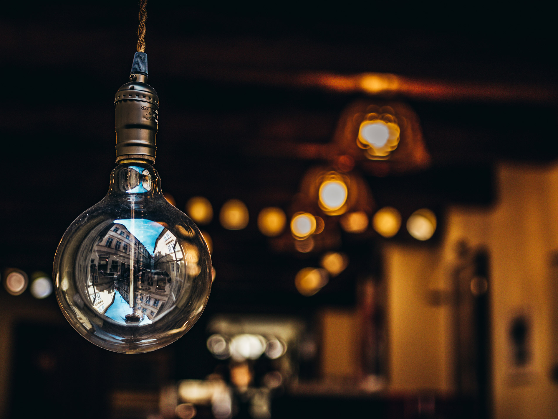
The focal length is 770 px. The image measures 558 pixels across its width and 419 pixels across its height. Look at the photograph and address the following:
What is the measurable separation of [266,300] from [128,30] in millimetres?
14871

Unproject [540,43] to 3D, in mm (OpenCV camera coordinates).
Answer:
(1442, -915, 4268)

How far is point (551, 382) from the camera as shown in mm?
6427

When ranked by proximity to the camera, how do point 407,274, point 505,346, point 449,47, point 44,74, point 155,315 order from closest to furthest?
point 155,315
point 449,47
point 44,74
point 505,346
point 407,274

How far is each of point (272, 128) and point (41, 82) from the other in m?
1.77

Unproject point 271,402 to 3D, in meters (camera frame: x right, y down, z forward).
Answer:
(-0.08, 2.05, 8.22)

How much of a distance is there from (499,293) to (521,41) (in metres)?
4.09

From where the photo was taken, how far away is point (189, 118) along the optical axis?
604 cm

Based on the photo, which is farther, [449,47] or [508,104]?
[508,104]

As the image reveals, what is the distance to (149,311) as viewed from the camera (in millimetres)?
765

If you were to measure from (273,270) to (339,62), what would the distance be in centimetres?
1069

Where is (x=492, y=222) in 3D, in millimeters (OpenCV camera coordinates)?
(2206, 131, 7999)

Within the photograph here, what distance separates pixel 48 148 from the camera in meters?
7.60

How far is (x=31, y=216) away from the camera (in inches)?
390

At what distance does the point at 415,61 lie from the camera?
4.17 meters

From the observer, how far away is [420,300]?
10357 mm

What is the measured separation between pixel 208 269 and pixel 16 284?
13.9m

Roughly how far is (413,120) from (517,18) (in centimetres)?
77

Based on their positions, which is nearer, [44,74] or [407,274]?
[44,74]

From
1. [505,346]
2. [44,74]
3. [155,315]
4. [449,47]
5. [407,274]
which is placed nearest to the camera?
[155,315]

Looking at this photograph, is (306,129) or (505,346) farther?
(505,346)

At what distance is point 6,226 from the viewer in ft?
35.9

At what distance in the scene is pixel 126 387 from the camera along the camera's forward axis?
19.0 metres
